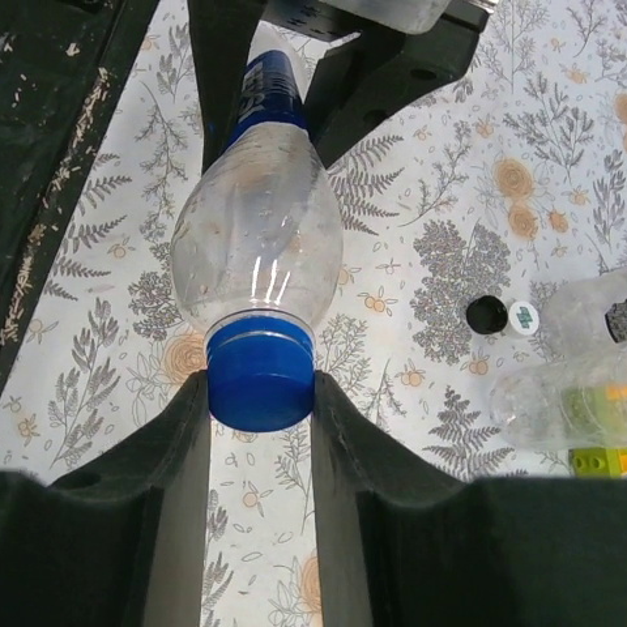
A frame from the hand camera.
The side of the image the black cap at x=485, y=312 must move toward to reach the blue Pepsi label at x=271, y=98 is the left.
As seen in the photo, from the gripper the white cap at x=523, y=316 is off to the right.
Carrying the black cap at x=485, y=312 to the blue cap at x=261, y=369 means a horizontal move to the left in the frame.
Vertical direction in the photo, the blue Pepsi label to the blue cap at x=261, y=369: down.
toward the white cap at x=523, y=316, the camera-relative depth direction for the blue Pepsi label: farther
